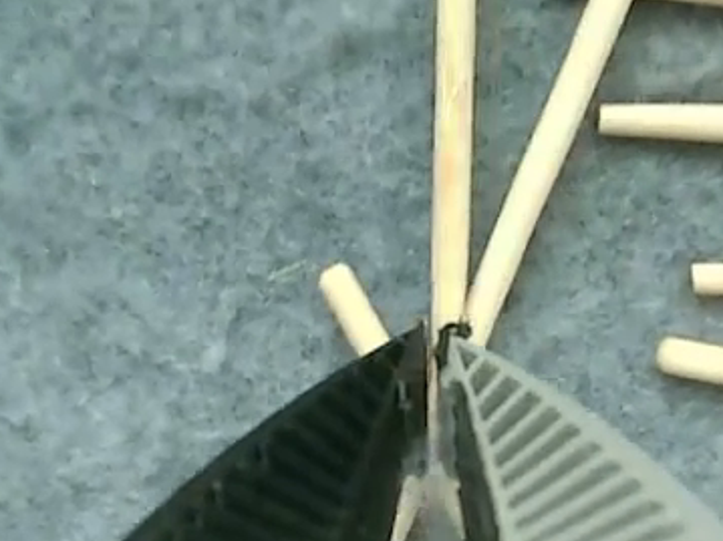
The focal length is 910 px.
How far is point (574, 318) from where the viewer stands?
0.144m

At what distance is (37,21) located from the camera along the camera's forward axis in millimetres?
154

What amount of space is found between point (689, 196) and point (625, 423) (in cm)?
3.8

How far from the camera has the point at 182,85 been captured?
0.151 metres

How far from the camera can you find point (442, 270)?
14.3 centimetres

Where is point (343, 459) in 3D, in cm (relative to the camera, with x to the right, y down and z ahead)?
(-0.2, 2.2, 10.7)

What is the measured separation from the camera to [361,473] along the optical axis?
105 millimetres

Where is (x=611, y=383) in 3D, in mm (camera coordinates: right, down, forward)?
(40, 18, 145)

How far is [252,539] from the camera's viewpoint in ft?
0.310

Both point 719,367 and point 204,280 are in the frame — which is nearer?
point 719,367

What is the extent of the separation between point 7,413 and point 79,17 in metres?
0.071

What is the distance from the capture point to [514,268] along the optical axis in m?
0.142

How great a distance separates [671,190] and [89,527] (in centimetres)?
11.7

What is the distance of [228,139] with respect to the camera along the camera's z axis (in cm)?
15.1

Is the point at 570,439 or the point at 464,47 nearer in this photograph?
the point at 570,439

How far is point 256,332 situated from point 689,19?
8.6 centimetres

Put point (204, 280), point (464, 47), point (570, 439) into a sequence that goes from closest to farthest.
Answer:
point (570, 439)
point (464, 47)
point (204, 280)

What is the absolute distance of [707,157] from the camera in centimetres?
13.4

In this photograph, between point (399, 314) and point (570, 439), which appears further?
point (399, 314)

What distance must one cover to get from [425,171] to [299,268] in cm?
2.7

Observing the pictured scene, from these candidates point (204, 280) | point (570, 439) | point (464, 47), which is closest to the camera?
point (570, 439)

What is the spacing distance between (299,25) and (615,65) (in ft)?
0.164

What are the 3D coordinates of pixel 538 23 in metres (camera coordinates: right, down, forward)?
(0.027, -0.038, 0.135)
